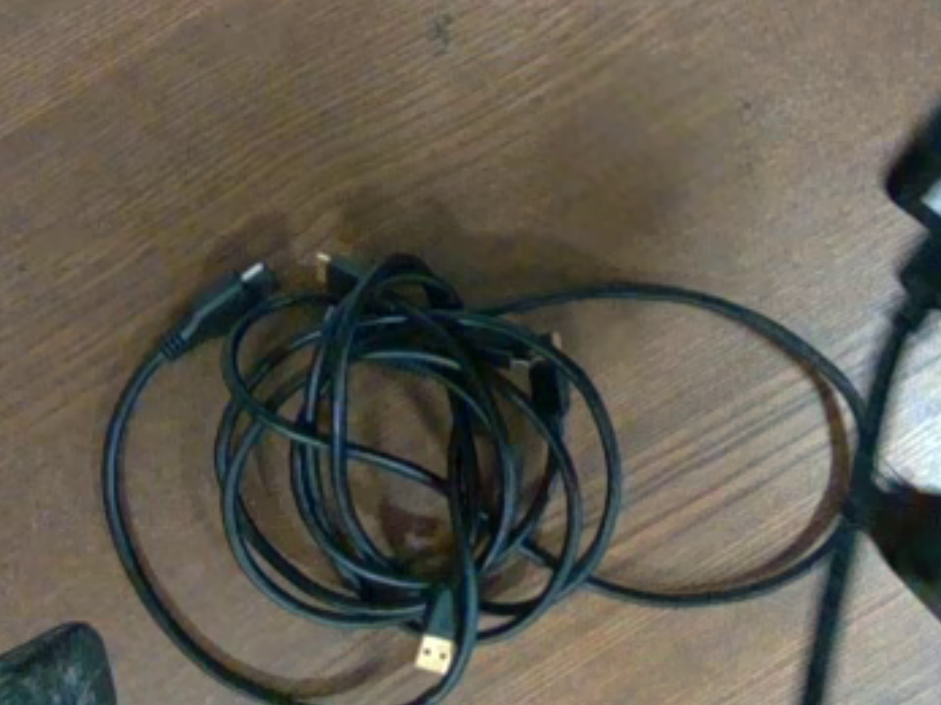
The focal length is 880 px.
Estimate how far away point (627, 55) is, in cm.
34.9
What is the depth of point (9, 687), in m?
0.076
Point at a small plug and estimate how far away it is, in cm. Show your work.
Pixel: (239, 291)
Endpoints: (167, 353), (265, 268)
Size in the image = sqrt((265 - 167)^2 + (353 - 268)^2) = 130 px
Actual size: about 4.9 cm
Depth = focal length * actual size / size in the image = 880 * 4.9 / 130 = 33.2 cm
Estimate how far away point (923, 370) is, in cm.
36.0
